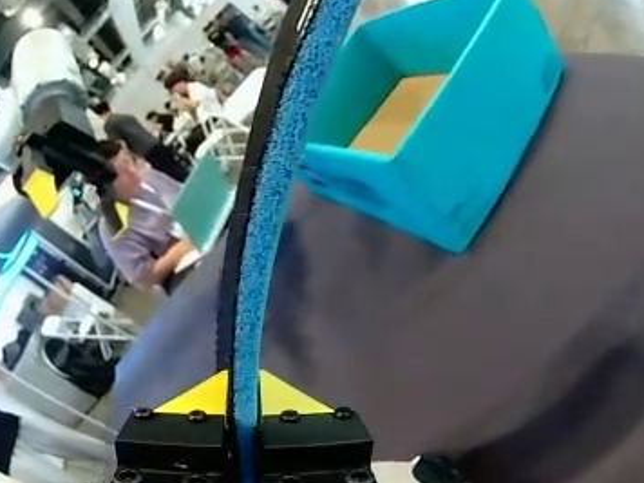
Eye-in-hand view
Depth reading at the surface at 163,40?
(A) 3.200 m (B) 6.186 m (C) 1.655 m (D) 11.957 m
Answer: (B)
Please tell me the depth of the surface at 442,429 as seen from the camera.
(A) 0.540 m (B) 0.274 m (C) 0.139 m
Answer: (B)
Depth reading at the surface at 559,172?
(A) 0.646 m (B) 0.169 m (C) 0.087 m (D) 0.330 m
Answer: (D)
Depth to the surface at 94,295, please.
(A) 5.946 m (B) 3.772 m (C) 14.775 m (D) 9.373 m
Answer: (B)
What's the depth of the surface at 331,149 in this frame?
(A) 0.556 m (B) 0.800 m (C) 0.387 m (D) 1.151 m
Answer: (C)
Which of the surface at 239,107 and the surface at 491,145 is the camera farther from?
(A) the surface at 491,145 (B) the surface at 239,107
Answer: (B)
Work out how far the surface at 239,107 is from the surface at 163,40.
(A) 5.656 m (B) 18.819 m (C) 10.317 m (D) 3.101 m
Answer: (A)
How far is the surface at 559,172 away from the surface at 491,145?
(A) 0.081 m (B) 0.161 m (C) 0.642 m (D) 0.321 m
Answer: (A)
